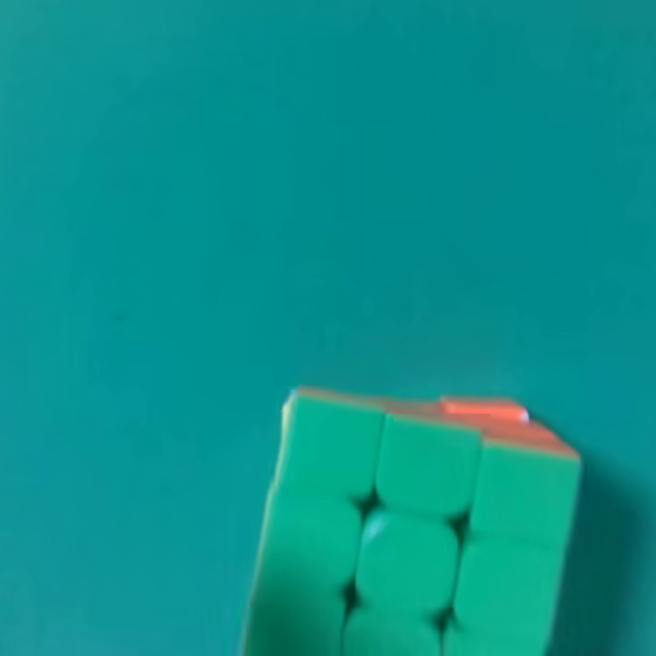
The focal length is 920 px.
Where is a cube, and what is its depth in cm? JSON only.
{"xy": [409, 553], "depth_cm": 16.8}
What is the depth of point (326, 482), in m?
0.170
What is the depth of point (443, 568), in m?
0.168
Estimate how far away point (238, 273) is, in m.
0.230
